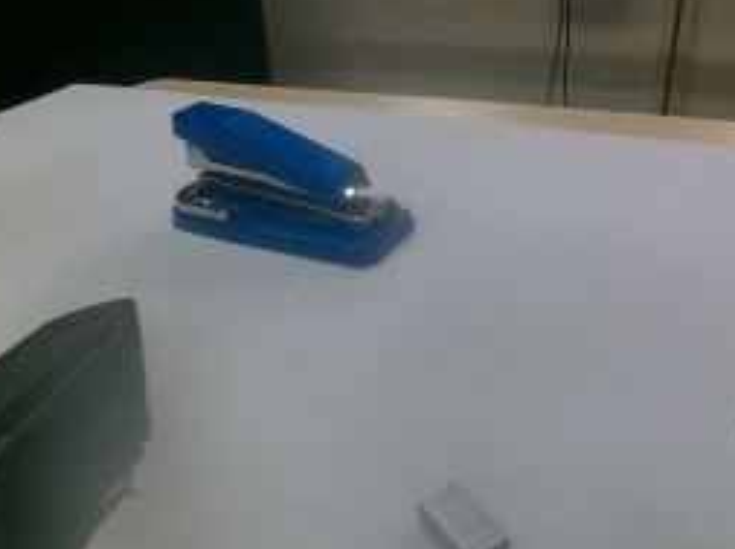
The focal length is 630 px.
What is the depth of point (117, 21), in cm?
104.2
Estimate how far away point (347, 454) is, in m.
0.201
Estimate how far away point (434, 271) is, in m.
0.286
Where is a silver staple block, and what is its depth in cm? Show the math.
Pixel: (454, 518)
Opposite edges: (445, 546), (482, 509)
Apparent size = √((482 − 445)² + (546 − 509)²) = 52 px
Actual size ≈ 1.4 cm
Distance = focal length × actual size / apparent size = 630 × 1.4 / 52 = 17.0 cm
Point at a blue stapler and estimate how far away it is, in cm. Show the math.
Pixel: (274, 198)
Opposite edges: (276, 247), (299, 133)
Apparent size = √((299 − 276)² + (247 − 133)²) = 116 px
Actual size ≈ 5.8 cm
Distance = focal length × actual size / apparent size = 630 × 5.8 / 116 = 31.5 cm
